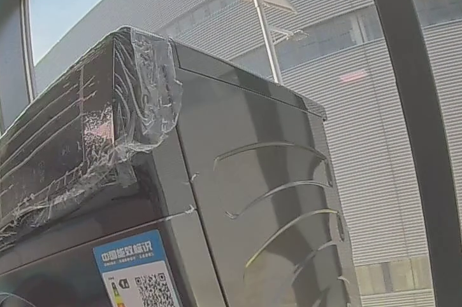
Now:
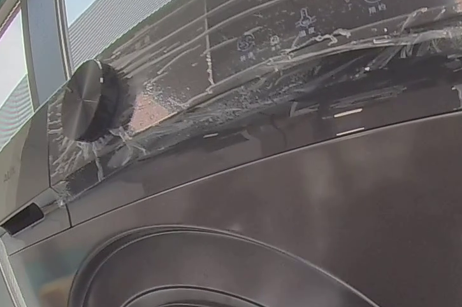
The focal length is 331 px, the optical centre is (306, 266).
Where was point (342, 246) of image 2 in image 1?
out of view
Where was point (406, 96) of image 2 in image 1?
[66, 232]
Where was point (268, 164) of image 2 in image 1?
[33, 266]
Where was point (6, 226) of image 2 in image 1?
out of view
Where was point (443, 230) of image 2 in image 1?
out of view
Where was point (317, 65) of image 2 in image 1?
[30, 214]
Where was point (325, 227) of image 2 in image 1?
[60, 305]
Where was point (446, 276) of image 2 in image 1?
out of view
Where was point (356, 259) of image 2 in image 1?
out of view
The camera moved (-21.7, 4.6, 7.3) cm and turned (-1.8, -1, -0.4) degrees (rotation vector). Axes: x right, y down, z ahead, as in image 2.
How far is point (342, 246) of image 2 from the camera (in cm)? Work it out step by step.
Same point in image 1: out of view, so can't triangulate
Depth by eye ~ 17.7 cm
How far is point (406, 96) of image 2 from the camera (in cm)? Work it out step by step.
Same point in image 1: (66, 232)
Lens distortion: too large to triangulate
Depth by eye ~ 13.9 cm
